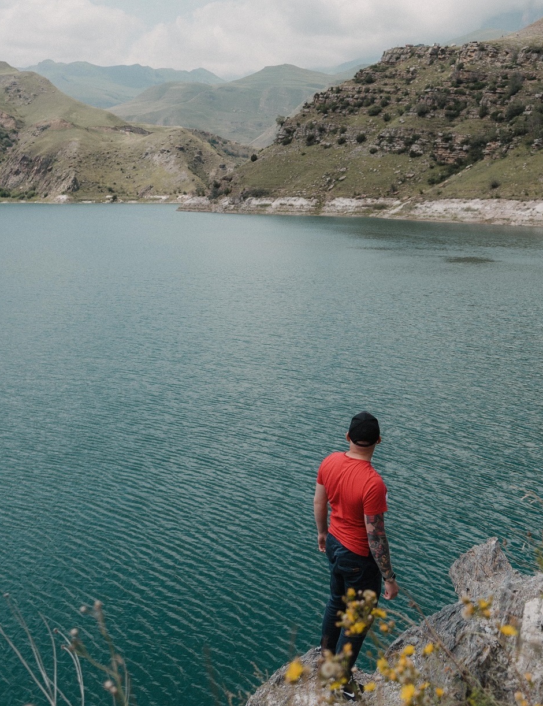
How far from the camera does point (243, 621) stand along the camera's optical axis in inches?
559

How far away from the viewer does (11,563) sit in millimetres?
15976

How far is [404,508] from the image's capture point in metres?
19.5

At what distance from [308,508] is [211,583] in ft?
16.0

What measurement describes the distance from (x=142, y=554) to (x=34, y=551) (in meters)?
2.94

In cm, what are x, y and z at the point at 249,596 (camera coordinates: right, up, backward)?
(-55, -595, -1506)

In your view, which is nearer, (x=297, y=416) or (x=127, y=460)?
(x=127, y=460)

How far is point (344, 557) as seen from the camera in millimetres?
9063

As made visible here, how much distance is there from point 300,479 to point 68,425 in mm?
10363

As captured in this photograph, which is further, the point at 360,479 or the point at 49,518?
the point at 49,518

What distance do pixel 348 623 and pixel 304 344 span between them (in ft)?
113

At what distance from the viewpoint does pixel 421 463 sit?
22.7 m

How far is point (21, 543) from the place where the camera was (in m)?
17.0

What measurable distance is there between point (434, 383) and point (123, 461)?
55.0 ft

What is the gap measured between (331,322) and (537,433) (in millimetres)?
21576

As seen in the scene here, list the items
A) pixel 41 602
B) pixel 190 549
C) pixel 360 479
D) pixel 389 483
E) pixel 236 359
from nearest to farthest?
1. pixel 360 479
2. pixel 41 602
3. pixel 190 549
4. pixel 389 483
5. pixel 236 359

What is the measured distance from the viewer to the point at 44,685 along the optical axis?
40.7 ft

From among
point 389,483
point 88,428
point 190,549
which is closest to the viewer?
point 190,549

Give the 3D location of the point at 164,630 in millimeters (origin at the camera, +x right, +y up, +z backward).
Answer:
(-2399, -6208, -13730)

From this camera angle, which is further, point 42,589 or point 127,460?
point 127,460

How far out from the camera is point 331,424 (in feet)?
84.7

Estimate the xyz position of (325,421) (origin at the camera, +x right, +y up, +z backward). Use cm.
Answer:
(227, -290, -2615)

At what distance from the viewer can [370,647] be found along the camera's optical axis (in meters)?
13.3
